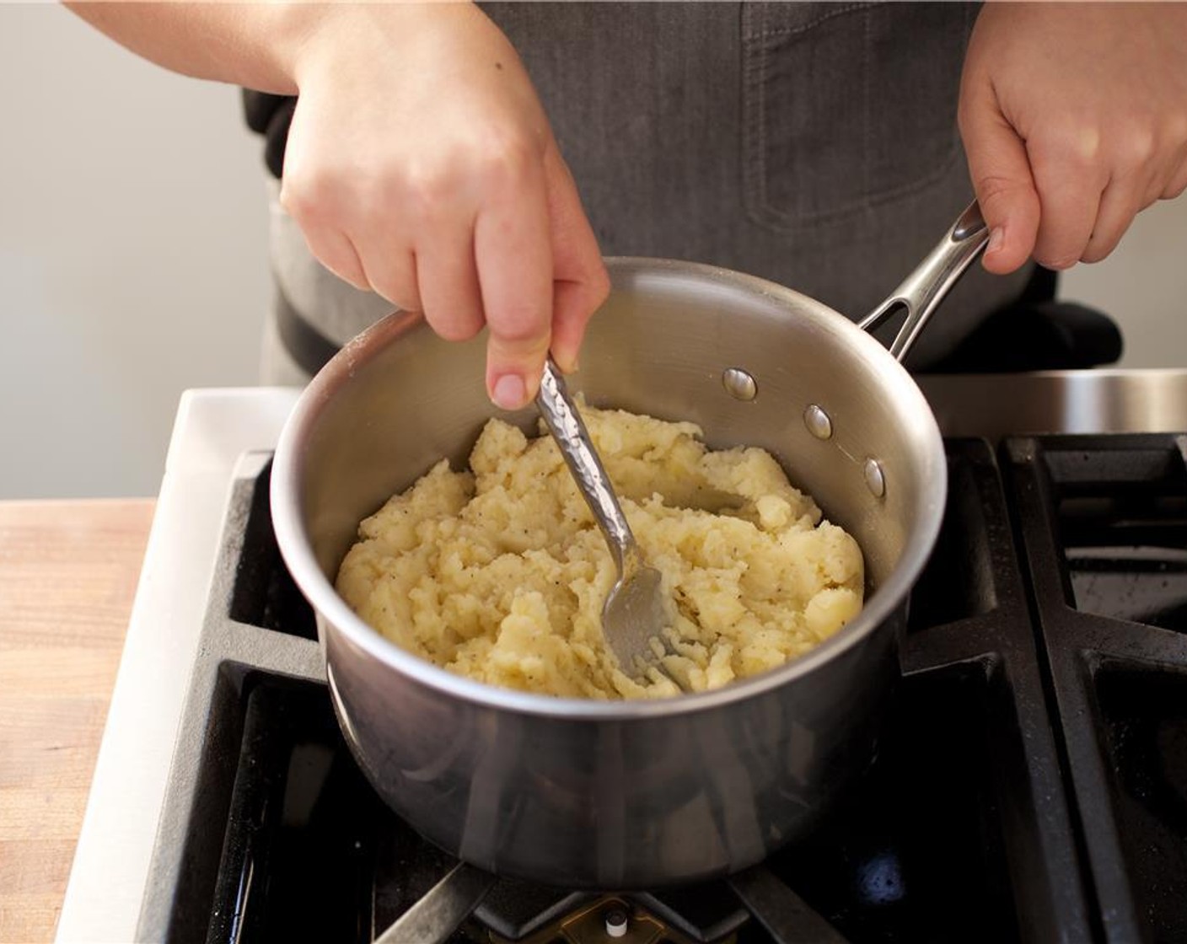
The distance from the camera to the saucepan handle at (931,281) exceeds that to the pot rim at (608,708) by 5.0 inches.
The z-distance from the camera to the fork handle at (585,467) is 24.8 inches.
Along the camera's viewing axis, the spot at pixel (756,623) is 24.6 inches out.
